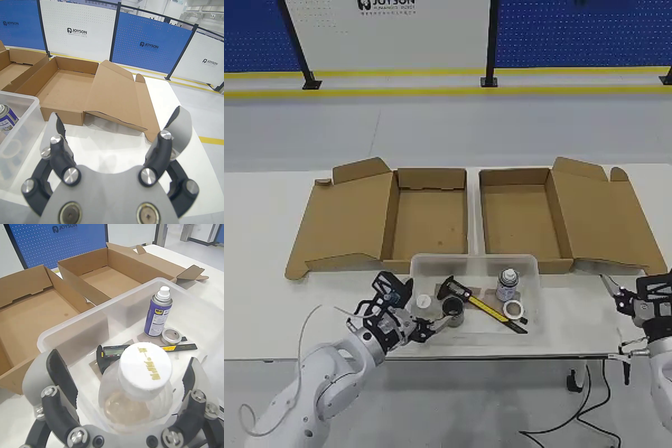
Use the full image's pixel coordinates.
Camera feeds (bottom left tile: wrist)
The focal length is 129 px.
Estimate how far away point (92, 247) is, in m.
2.264
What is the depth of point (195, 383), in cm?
9.2
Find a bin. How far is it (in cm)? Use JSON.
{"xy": [76, 332], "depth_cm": 21.9}
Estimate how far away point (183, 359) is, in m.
0.291
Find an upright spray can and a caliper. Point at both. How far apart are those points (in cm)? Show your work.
Upright spray can: at (158, 314), depth ≈ 26.1 cm
Caliper: at (112, 353), depth ≈ 26.7 cm
Difference in the image plane ≈ 12.2 cm
Depth difference = 26.7 - 26.1 = 0.6 cm
Distance = sqrt(difference in the image plane^2 + depth difference^2) = sqrt(12.2^2 + 0.6^2) = 12.2 cm
